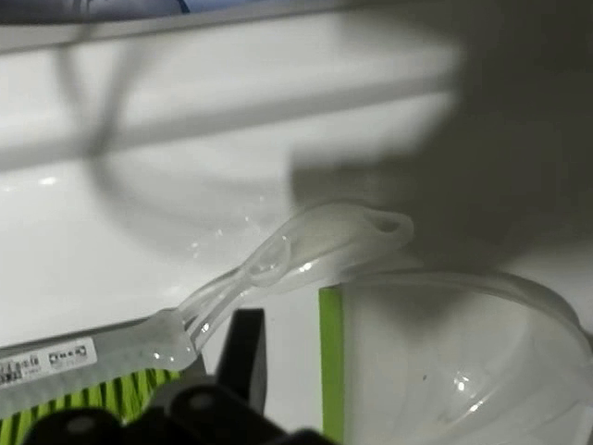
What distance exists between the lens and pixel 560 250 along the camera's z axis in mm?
458

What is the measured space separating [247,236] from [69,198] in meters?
0.09

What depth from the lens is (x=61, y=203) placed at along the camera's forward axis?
1.038ft

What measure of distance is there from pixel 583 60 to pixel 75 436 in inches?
14.14

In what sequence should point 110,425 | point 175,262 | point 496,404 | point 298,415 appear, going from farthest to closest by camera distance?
1. point 496,404
2. point 298,415
3. point 175,262
4. point 110,425

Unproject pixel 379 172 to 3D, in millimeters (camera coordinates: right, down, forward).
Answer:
(46, -27, 370)

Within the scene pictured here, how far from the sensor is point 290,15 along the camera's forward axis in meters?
0.34

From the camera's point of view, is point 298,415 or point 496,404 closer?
point 298,415

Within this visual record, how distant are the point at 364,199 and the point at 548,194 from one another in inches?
5.14

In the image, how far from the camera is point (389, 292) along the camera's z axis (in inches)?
16.80

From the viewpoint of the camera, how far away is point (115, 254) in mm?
338

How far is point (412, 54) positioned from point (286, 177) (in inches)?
3.52

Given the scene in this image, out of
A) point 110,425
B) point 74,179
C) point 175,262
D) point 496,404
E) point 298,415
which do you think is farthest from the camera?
point 496,404

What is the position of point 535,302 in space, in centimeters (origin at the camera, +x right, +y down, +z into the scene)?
(16.1, 5.4, 44.9)

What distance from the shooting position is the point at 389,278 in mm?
414

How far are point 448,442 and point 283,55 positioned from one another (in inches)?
14.11

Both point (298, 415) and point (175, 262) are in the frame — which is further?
point (298, 415)

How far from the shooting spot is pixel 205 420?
0.11 meters

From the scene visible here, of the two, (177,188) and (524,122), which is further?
(524,122)

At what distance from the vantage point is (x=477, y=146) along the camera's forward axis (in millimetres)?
383

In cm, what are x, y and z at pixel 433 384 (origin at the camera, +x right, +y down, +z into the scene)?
(10.2, 12.1, 49.6)

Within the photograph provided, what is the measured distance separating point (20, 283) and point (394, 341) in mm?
242

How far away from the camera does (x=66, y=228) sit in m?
0.32
